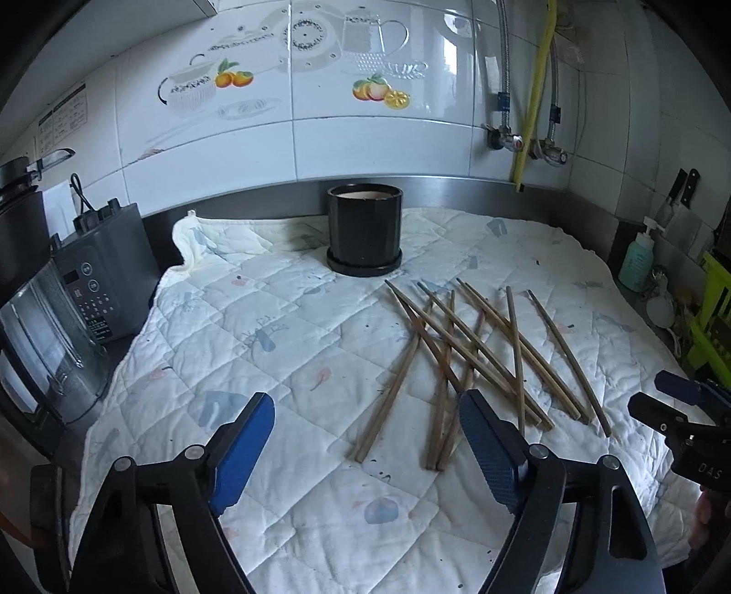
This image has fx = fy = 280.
Comparing pixel (540, 390) and pixel (343, 495), the more distant object is pixel (540, 390).
From the look of it, pixel (235, 158) is 37.8 centimetres from the camera.
The camera sees pixel (177, 197) at a depth of 38.5 centimetres.
The image puts pixel (362, 208) at a depth of 33.4 centimetres.
